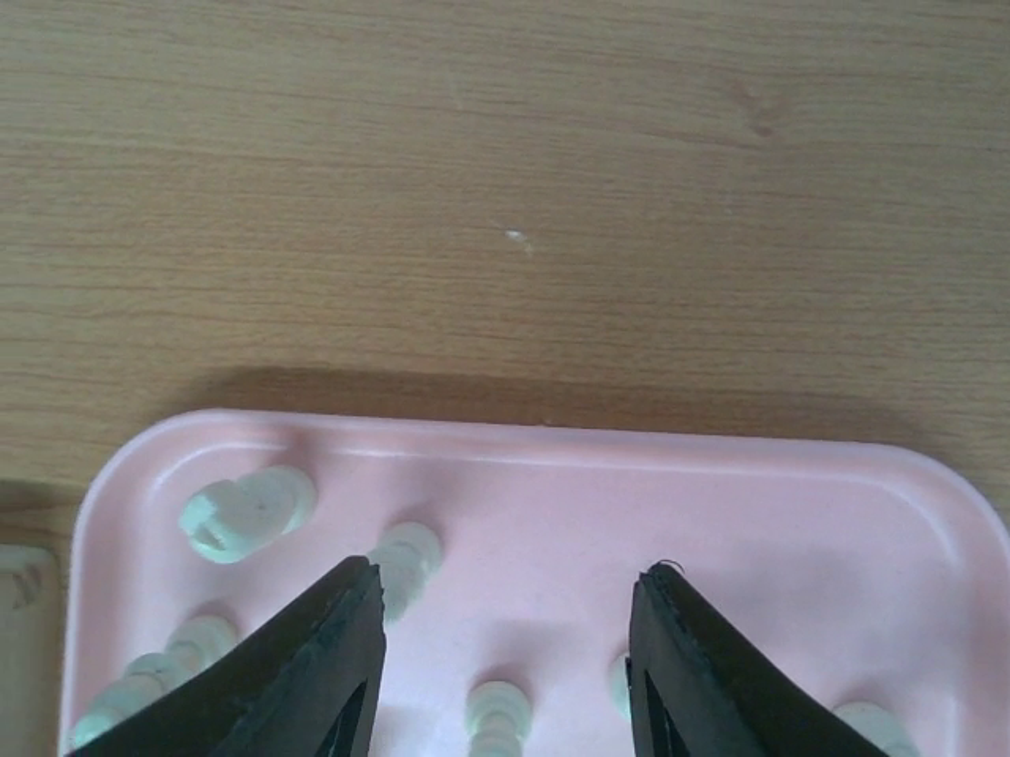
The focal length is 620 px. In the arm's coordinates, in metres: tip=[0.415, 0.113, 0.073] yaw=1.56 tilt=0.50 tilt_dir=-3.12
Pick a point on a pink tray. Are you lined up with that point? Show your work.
Pink tray: at (857, 559)
Going straight down, the gripper lands at: (518, 524)
Gap right in the image ≈ 0.084 m
Gap up in the image ≈ -0.008 m
Image right, in the arm's axes = (cos(yaw), sin(yaw)) = (cos(1.56), sin(1.56)) = (0.011, 1.000)
Image up, in the arm's axes = (-sin(yaw), cos(yaw)) = (-1.000, 0.011)
Move = gap right × image right + gap up × image up = 0.084 × (0.011, 1.000) + (-0.008) × (-1.000, 0.011) = (0.009, 0.084) m
Goal = tip + move = (0.415, 0.113) + (0.009, 0.084) = (0.424, 0.197) m
Length of the move = √(0.009² + 0.084²) = 0.084 m
Lined up (within 0.02 m)? 0.084 ≥ 0.02, so no
